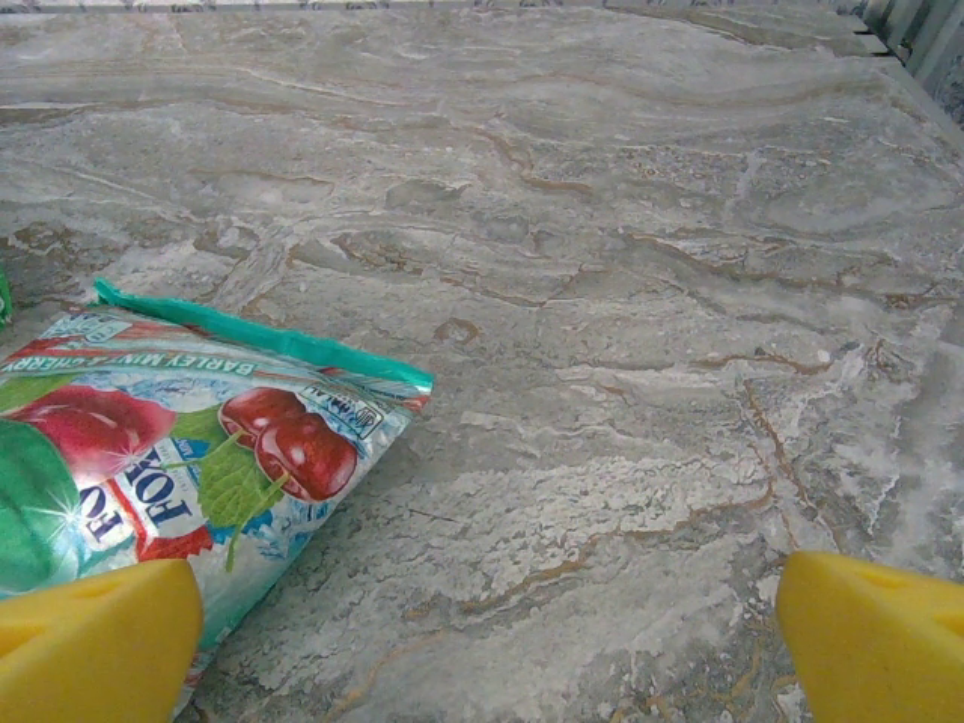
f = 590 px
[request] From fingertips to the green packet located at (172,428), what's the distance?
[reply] The green packet located at (172,428) is 85 millimeters away.
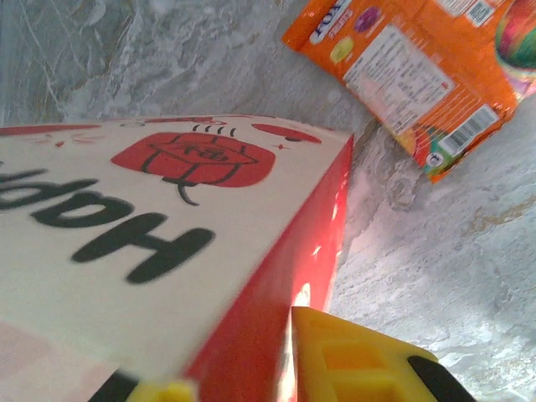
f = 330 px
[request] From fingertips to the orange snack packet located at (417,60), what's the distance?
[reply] The orange snack packet located at (417,60) is 196 millimeters away.
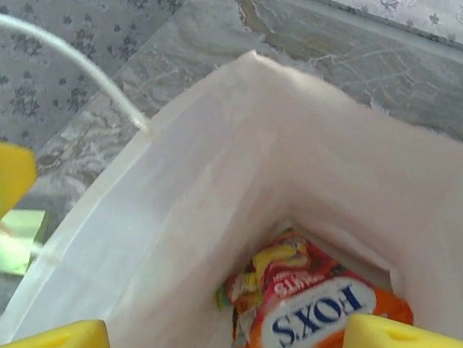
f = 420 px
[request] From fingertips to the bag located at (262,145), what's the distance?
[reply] The bag located at (262,145) is 182 millimeters away.
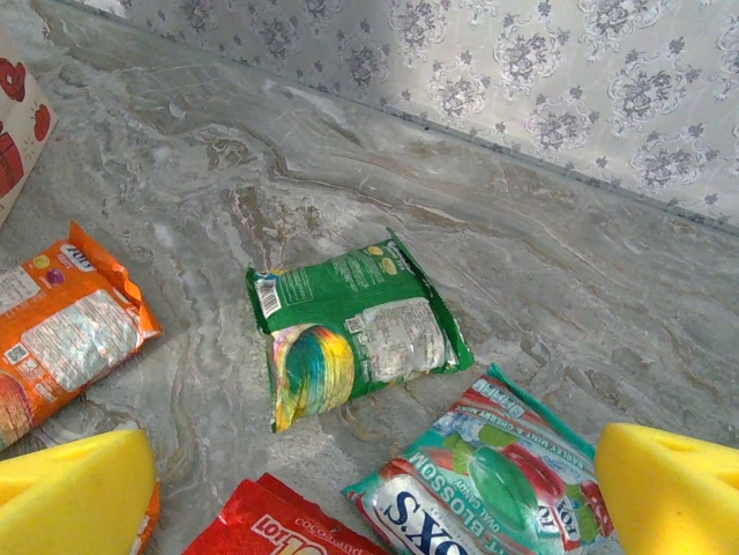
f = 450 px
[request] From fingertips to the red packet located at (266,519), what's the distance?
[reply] The red packet located at (266,519) is 203 millimeters away.
